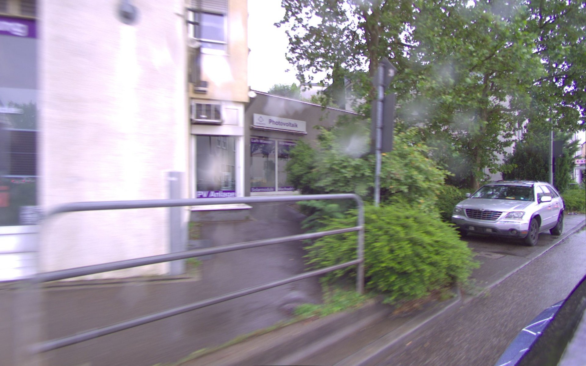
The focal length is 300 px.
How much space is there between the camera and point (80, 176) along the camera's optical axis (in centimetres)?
347

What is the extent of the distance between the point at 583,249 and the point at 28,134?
10934 mm

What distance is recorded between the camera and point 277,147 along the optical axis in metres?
14.3

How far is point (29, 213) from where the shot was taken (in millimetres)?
3495

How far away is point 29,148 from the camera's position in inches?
138

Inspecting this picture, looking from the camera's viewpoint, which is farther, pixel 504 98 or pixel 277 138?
pixel 277 138

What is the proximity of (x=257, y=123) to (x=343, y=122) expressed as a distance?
5384 mm

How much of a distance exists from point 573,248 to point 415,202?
18.6ft

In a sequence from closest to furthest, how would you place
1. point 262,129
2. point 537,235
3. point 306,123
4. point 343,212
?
point 343,212, point 537,235, point 262,129, point 306,123

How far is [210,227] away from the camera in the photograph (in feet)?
22.1

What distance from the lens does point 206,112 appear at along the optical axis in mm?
7292

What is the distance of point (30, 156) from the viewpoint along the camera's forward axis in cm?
348

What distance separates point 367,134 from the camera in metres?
4.81

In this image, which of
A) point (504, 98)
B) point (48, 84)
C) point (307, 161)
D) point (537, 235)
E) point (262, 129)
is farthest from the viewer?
point (262, 129)

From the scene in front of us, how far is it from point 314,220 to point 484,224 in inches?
215

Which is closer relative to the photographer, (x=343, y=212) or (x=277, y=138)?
(x=343, y=212)

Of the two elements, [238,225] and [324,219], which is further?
[238,225]

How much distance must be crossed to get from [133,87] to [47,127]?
1008mm

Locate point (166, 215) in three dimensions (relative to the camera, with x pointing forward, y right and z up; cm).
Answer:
(372, -150, -43)

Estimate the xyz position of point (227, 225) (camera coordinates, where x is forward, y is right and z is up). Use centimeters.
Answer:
(744, -152, -109)

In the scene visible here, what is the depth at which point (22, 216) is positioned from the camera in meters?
3.46

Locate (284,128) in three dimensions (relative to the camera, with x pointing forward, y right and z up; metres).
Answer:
(14.13, -0.19, 2.28)

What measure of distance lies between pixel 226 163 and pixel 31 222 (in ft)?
15.7
